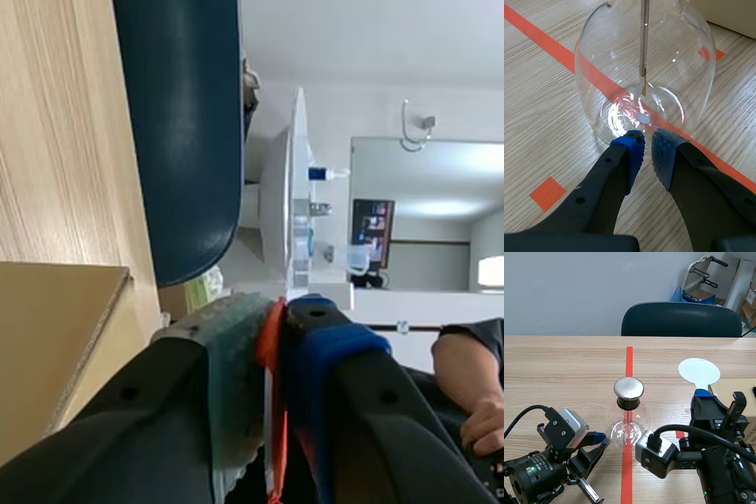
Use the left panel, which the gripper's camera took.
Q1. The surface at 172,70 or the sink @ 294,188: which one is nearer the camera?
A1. The surface at 172,70

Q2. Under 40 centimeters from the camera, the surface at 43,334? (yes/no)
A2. Yes

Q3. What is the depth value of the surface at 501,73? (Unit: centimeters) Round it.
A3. Roughly 250 centimeters

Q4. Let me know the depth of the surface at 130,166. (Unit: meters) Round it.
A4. Roughly 0.55 meters

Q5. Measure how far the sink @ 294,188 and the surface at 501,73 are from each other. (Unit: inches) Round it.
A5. Roughly 36 inches

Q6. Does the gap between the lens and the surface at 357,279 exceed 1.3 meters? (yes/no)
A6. Yes

